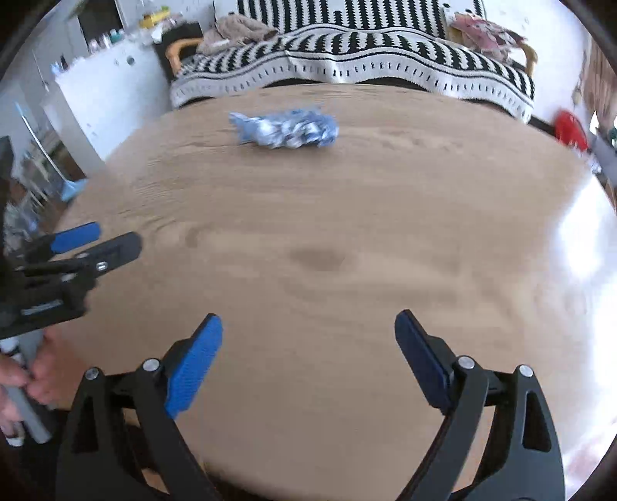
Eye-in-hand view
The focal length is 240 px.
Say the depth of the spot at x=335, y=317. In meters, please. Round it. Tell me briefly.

The spot at x=335, y=317 appears at a camera distance of 0.15 meters.

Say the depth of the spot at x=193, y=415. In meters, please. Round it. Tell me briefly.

The spot at x=193, y=415 appears at a camera distance of 0.12 meters.

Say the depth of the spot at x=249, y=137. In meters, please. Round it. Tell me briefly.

The spot at x=249, y=137 appears at a camera distance of 0.26 meters.

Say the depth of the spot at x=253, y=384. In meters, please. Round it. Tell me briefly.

The spot at x=253, y=384 appears at a camera distance of 0.13 meters.

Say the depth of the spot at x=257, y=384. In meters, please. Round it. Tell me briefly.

The spot at x=257, y=384 appears at a camera distance of 0.13 meters.

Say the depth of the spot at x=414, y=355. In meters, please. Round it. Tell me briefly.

The spot at x=414, y=355 appears at a camera distance of 0.08 meters.

